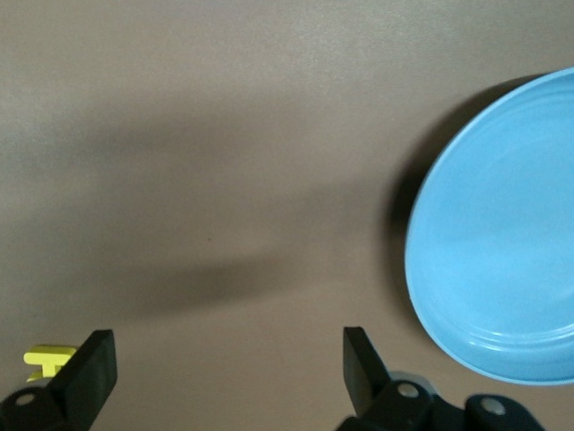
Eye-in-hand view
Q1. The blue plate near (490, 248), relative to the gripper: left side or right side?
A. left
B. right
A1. B

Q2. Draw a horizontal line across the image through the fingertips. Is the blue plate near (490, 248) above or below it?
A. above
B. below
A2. A

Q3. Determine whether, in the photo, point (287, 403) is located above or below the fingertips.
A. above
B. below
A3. B

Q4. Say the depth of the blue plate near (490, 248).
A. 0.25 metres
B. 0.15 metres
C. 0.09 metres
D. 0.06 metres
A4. A

